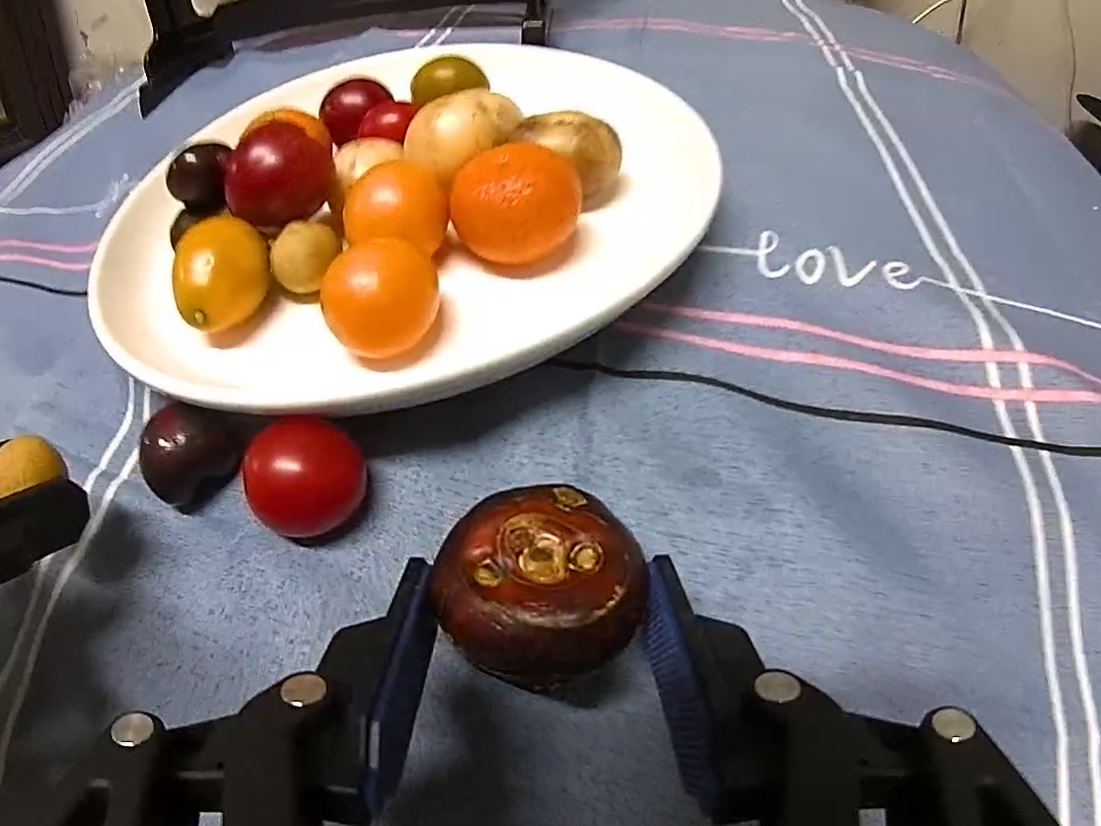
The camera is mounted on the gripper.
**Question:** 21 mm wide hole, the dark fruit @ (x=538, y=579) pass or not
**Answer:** No.

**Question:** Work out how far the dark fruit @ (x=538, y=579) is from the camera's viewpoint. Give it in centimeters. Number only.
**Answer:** 10.6

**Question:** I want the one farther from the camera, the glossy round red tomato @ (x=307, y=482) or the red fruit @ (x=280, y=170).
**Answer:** red fruit

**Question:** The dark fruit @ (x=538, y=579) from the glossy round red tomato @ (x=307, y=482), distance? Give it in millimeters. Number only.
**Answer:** 68

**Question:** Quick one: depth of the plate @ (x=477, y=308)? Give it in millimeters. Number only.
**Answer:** 197

